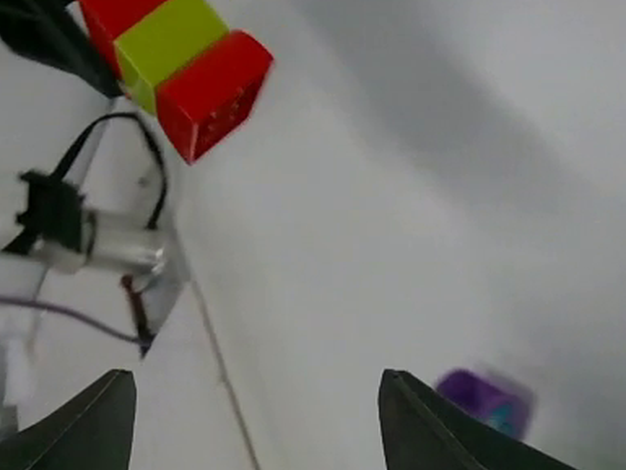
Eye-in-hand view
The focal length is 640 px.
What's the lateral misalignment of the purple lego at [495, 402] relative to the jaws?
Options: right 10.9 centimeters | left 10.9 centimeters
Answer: right 10.9 centimeters
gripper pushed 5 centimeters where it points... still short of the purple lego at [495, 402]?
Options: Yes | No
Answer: Yes
